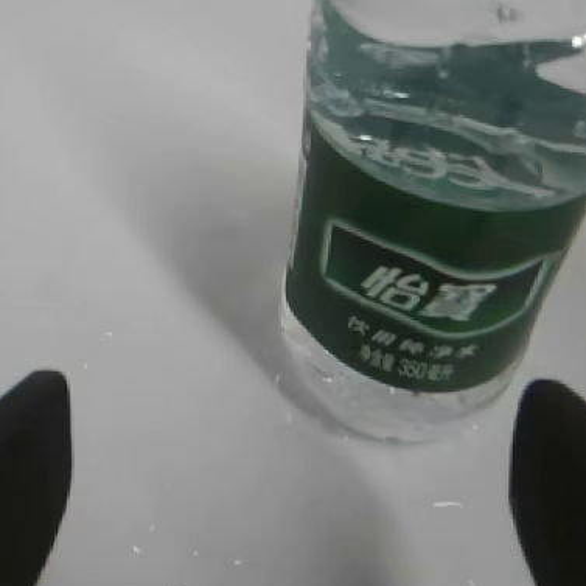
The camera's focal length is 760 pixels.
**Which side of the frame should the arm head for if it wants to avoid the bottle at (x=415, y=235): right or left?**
left

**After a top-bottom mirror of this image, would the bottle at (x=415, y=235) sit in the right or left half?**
right

